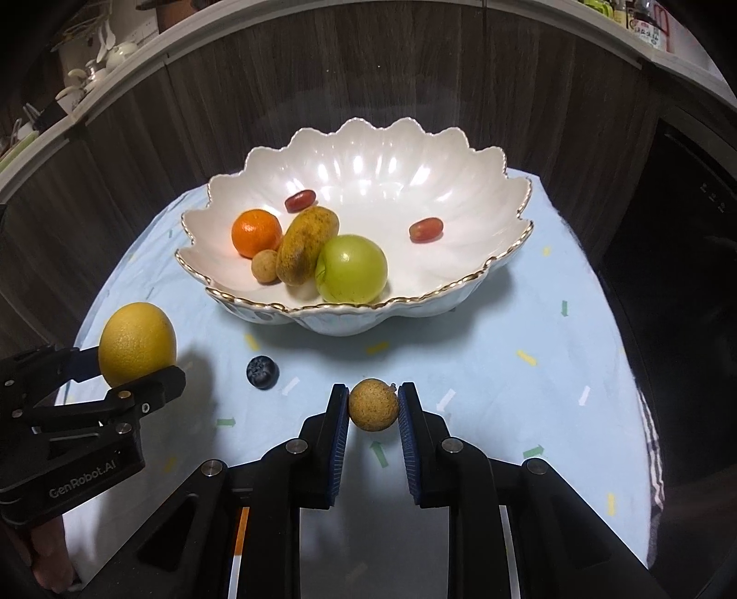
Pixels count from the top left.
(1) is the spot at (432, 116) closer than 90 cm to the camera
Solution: yes
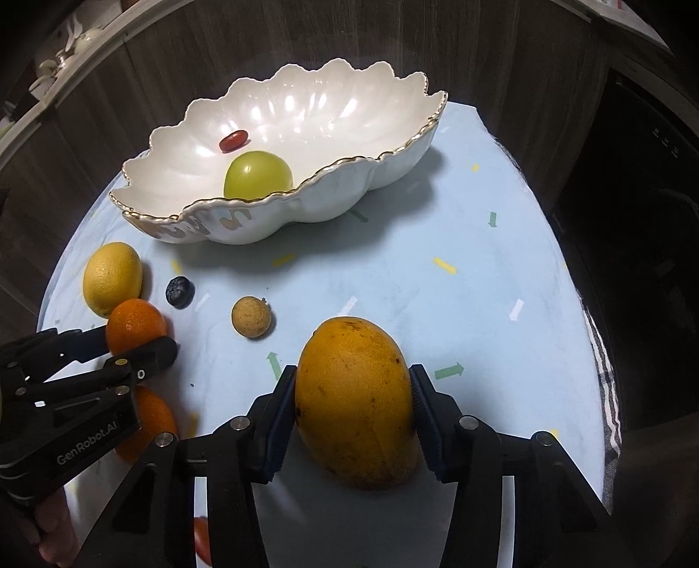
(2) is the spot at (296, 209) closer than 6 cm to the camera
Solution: no
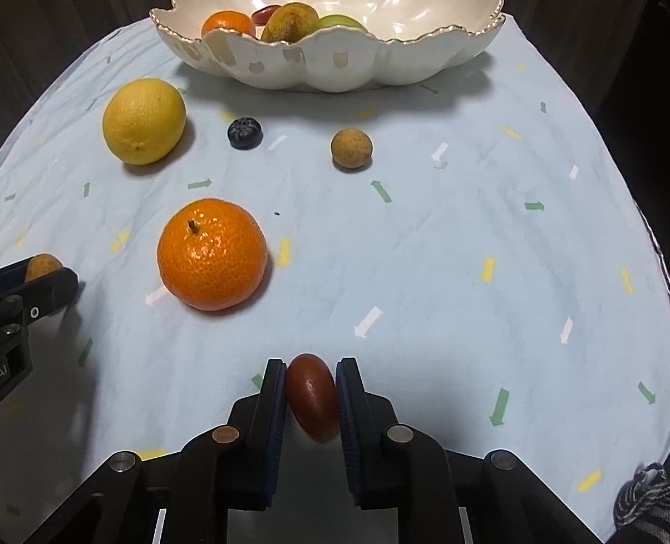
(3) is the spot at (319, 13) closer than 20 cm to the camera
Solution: no
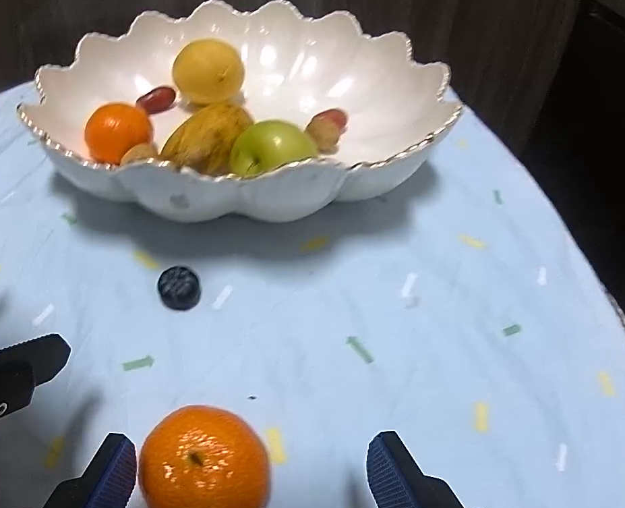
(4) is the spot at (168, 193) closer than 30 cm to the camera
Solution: yes
